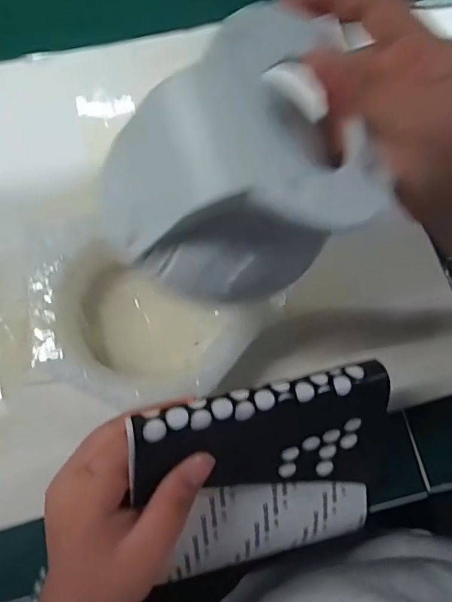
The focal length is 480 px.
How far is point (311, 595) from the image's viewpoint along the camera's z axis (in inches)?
12.52

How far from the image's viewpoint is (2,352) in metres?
0.317

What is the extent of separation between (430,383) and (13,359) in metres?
0.287

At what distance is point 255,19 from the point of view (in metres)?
0.181

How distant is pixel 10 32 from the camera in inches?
35.76

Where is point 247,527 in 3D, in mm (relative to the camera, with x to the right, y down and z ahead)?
(13, 135, 285)

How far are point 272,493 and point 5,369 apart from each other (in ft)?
0.618

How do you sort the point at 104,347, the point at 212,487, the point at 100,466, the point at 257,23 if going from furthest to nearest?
the point at 104,347 > the point at 212,487 > the point at 100,466 > the point at 257,23

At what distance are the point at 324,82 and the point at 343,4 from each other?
0.119ft

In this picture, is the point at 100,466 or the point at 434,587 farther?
the point at 434,587

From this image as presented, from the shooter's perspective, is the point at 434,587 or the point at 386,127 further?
the point at 434,587

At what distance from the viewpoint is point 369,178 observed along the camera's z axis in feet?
0.645

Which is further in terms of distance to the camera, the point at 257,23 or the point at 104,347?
the point at 104,347

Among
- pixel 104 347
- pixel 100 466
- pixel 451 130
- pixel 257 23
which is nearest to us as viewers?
pixel 257 23

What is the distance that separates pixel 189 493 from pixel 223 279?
10.7cm

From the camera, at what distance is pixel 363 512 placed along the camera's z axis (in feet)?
0.982

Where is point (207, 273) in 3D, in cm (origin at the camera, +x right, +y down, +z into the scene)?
(-0.8, -1.2, 21.1)

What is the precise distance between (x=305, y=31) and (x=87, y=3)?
894 mm

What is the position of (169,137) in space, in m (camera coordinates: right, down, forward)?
(-0.022, -0.063, 0.183)

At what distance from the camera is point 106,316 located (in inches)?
12.74

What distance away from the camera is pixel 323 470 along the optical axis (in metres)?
0.271

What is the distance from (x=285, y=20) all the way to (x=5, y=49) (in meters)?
0.939

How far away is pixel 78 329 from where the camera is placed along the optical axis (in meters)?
0.301
